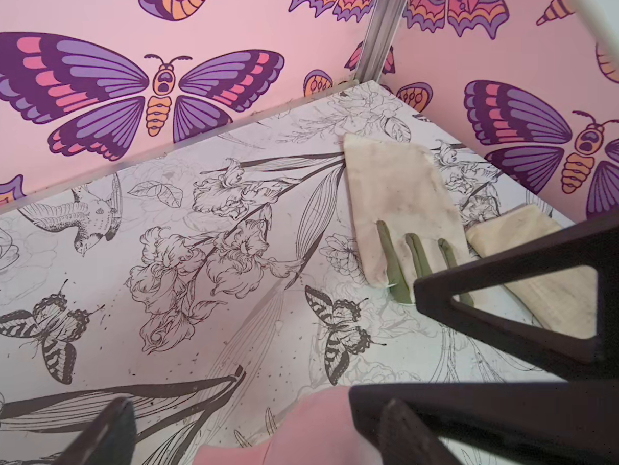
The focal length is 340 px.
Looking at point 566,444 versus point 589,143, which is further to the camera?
point 589,143

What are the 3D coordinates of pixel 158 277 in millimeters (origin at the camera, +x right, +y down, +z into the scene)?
(-155, 42, 332)

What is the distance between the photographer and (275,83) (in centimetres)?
54.2

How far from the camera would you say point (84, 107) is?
0.361 m

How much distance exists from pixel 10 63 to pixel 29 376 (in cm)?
27.2

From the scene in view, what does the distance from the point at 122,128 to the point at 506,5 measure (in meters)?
0.521

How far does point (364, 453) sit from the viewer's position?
12.8cm

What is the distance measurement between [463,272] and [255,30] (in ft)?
1.416

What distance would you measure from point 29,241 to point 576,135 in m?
0.666

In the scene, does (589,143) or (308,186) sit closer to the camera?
(308,186)

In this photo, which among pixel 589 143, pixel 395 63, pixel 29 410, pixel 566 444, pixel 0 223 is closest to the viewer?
pixel 566 444

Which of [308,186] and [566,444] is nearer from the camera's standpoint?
[566,444]

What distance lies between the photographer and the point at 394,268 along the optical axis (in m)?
0.375

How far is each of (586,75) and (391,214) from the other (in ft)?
0.917

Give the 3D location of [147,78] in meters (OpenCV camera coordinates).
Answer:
(-0.199, -0.176, 0.392)

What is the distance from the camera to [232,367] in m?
0.300

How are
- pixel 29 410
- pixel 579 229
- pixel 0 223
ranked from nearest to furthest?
1. pixel 579 229
2. pixel 29 410
3. pixel 0 223

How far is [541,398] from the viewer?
0.265 ft

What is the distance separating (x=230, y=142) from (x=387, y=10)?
1.129 ft

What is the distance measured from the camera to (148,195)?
0.390 meters

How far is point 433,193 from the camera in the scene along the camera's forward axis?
469 millimetres

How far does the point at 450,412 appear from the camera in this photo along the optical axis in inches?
3.50

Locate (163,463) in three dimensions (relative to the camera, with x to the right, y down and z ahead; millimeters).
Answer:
(-110, 161, 248)
